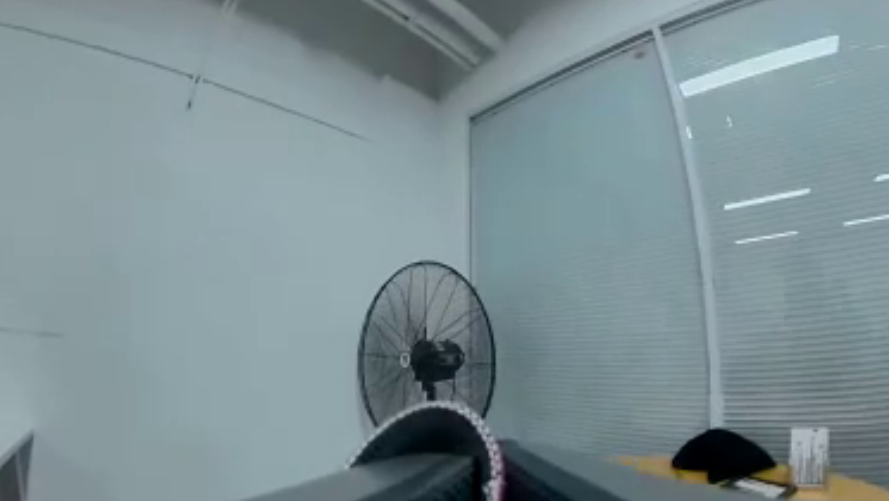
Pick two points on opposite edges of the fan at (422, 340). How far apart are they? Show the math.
Physical span: about 51.8 cm
Endpoints: (361, 346), (492, 334)
Apparent span = sqrt((492 - 361)^2 + (346 - 334)^2) = 132 px
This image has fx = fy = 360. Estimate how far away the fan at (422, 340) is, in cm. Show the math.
Distance = focal length * physical span / apparent span = 360 * 51.8 / 132 = 141.3 cm
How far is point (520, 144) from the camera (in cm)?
163.0
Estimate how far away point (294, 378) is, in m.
1.27
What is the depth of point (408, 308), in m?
1.40
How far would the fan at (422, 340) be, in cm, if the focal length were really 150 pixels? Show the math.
Distance = focal length * physical span / apparent span = 150 * 51.8 / 132 = 58.9 cm
